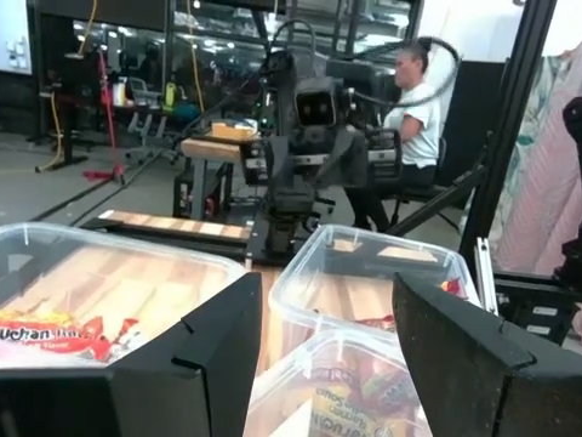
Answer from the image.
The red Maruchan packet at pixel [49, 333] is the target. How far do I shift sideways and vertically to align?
Left by 197 millimeters, down by 127 millimeters
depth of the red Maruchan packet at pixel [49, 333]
Roughly 299 millimeters
